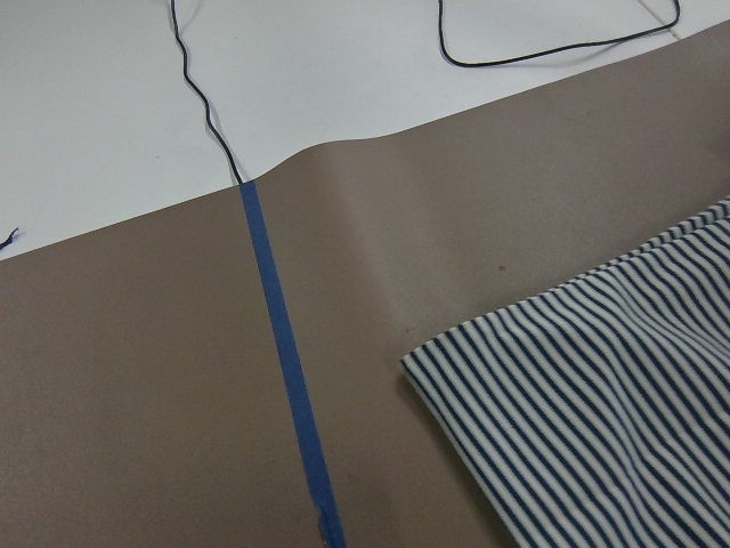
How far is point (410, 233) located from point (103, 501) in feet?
0.668

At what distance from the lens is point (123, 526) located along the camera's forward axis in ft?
0.790

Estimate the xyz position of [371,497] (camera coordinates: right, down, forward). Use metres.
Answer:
(0.003, 0.097, 0.233)

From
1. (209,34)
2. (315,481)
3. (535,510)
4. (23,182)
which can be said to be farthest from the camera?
(209,34)

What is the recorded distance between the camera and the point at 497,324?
25.4 cm

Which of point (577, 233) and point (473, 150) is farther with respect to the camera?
point (473, 150)

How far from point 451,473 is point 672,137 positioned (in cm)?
23.3

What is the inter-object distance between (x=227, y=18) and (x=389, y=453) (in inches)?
21.60

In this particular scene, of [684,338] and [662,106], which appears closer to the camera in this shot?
[684,338]

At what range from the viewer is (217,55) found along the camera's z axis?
1.882 feet

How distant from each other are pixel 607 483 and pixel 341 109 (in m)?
0.400

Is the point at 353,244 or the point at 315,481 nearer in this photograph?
the point at 315,481

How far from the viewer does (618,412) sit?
22.7 centimetres

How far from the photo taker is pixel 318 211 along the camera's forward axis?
314mm

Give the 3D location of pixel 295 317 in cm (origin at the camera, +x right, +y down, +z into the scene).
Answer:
(-3.7, 2.2, 28.2)

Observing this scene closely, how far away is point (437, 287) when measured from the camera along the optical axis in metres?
0.281

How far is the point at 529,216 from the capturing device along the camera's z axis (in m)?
0.296

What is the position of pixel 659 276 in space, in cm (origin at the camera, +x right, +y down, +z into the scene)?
(14.5, 0.0, 26.2)

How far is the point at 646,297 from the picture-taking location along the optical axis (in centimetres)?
25.8

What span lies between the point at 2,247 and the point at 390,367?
1.327ft

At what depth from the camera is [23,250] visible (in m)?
0.469

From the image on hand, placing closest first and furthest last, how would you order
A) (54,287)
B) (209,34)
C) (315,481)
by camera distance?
1. (315,481)
2. (54,287)
3. (209,34)

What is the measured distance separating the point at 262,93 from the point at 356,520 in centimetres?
43.2
